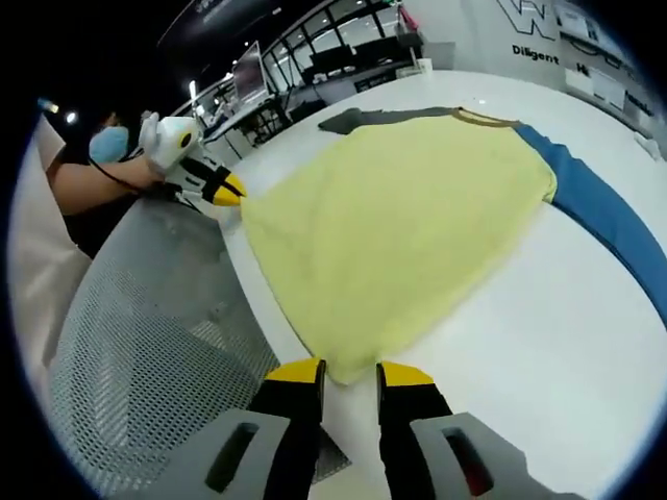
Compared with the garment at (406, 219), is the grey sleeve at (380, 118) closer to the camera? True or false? false
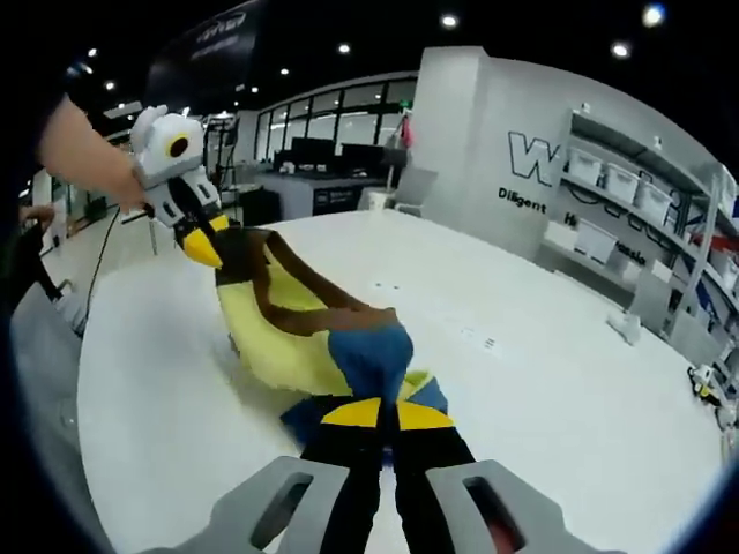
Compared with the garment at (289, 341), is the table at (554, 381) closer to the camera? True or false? false
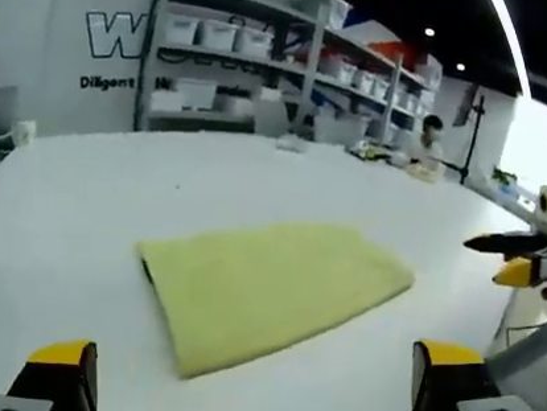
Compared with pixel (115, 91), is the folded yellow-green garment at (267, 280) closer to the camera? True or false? true
